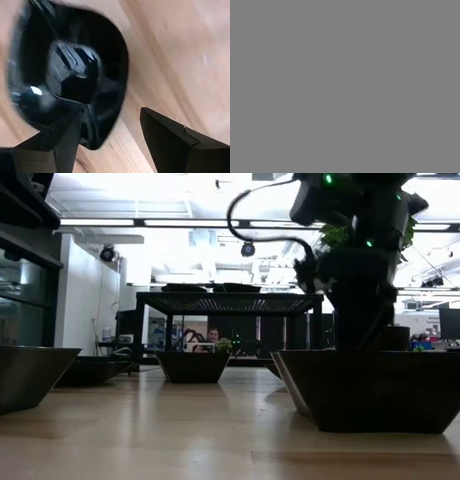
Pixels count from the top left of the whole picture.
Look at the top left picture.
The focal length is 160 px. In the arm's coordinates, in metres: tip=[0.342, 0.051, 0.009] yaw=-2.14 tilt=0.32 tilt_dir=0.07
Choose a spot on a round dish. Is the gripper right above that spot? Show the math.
Round dish: pixel (69, 77)
Spot straight below the gripper: (114, 110)
Offset right in the picture ≈ -0.035 m
Offset up in the picture ≈ 0.024 m
Picture right, in the arm's axes = (cos(yaw), sin(yaw)) = (cos(-2.14), sin(-2.14)) = (-0.539, -0.842)
Picture up, in the arm's axes = (-sin(yaw), cos(yaw)) = (0.842, -0.539)
Move = offset right × picture right + offset up × picture up = -0.035 × (-0.539, -0.842) + 0.024 × (0.842, -0.539) = (0.039, 0.017) m
Goal = tip + move = (0.342, 0.051) + (0.039, 0.017) = (0.381, 0.068) m
Distance to move = √(0.039² + 0.017²) = 0.043 m
Lined up (within 0.02 m)? 0.043 ≥ 0.02, so no
